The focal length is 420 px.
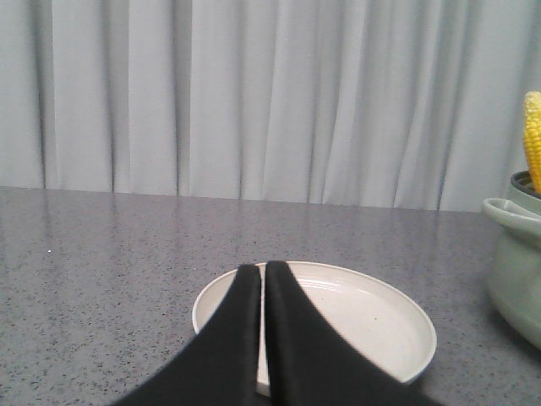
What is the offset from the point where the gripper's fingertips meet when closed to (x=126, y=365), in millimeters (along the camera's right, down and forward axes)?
(-102, 107, 200)

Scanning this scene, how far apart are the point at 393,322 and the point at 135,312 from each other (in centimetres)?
23.5

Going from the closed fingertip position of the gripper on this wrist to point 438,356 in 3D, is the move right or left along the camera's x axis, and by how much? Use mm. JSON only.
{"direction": "right", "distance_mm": 146}

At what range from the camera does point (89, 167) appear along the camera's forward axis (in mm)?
787

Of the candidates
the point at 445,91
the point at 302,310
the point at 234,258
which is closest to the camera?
the point at 302,310

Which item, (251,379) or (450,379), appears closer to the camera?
(251,379)

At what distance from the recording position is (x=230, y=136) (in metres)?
0.764

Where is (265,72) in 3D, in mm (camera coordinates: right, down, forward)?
(8, -201, 744)

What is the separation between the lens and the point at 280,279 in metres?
0.104

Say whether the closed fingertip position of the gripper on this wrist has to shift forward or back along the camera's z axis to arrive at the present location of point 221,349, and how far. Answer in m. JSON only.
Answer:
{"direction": "back", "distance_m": 0.045}

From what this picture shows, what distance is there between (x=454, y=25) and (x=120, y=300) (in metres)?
0.677

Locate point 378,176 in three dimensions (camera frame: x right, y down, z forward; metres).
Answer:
(0.219, -0.017, 0.781)

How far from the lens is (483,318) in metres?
0.409

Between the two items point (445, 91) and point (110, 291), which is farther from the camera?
point (445, 91)

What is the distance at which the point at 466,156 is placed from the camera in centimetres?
75.4

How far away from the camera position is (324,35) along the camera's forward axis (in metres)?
0.735

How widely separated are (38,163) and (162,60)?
31.1 cm

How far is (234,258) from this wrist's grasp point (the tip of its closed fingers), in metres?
0.406

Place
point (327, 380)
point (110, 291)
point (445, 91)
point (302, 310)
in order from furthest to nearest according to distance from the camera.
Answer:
point (445, 91) → point (110, 291) → point (302, 310) → point (327, 380)

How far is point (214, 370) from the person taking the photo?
0.069 m

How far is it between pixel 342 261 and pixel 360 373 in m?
0.473

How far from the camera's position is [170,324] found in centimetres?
37.6

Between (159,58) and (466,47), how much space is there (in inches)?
20.85

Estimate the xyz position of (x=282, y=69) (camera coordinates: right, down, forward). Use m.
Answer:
(0.038, -0.199, 0.721)

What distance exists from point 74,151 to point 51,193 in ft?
0.284

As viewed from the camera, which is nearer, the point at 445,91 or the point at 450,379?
the point at 450,379

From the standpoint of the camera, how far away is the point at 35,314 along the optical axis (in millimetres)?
383
